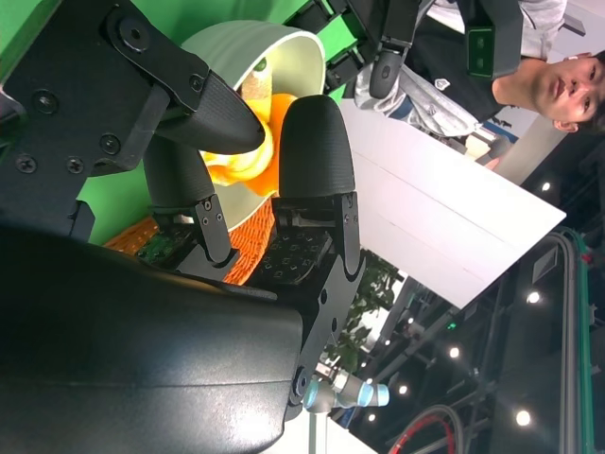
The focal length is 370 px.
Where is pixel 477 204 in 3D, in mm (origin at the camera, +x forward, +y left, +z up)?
(2383, -1108, 140)

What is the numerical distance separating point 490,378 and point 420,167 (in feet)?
9.427

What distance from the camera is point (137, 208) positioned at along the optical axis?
363 mm

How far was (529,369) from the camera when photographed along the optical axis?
362.1 centimetres

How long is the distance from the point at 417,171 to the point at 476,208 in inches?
17.93

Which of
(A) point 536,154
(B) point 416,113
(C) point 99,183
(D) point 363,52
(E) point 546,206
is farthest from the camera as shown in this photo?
(A) point 536,154

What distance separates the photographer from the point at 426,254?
2757 millimetres

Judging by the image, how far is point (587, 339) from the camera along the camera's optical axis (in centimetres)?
316.6

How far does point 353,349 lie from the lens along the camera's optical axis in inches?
167.23

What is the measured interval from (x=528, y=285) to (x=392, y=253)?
8.555 feet

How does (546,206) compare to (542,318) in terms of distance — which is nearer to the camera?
(546,206)

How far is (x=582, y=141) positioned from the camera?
494.4 centimetres

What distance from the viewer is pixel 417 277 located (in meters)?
2.920

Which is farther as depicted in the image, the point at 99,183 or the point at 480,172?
the point at 480,172

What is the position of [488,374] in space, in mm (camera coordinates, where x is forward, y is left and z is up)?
(4059, -2012, -1649)

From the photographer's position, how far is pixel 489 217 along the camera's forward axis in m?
2.392

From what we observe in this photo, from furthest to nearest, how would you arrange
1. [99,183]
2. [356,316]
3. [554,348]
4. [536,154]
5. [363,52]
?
[536,154], [356,316], [554,348], [363,52], [99,183]

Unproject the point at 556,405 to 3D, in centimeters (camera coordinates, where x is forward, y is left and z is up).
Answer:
(310.6, -212.5, -153.2)

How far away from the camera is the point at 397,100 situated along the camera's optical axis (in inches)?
39.68

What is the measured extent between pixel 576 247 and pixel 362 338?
256.2 cm

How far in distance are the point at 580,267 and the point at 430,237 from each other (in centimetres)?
222.8

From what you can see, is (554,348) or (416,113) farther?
(554,348)

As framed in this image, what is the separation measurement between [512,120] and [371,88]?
15.396 feet
